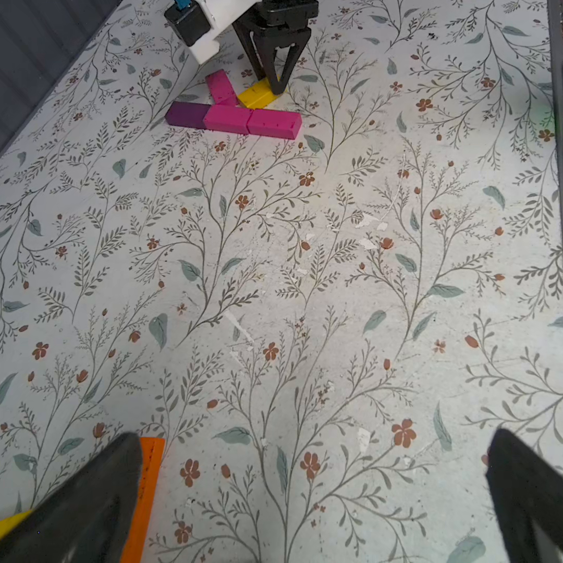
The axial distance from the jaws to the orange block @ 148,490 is 9.8 centimetres.
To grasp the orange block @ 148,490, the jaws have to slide left.
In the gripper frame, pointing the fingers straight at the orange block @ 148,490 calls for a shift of 12.4 centimetres to the left and 18.7 centimetres down.
